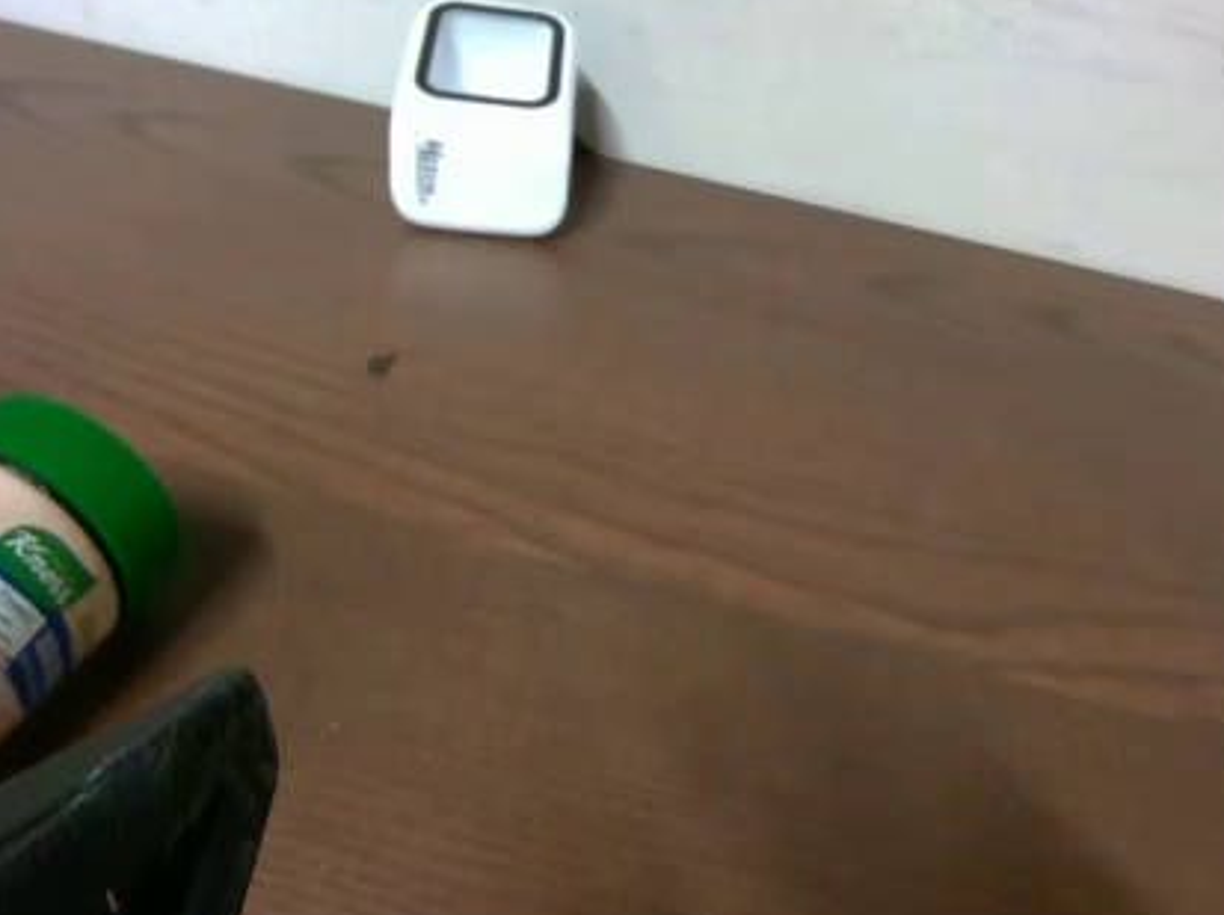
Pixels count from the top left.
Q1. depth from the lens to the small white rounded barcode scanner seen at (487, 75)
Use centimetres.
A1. 49.4 centimetres

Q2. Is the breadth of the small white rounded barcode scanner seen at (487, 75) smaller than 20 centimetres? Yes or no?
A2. yes

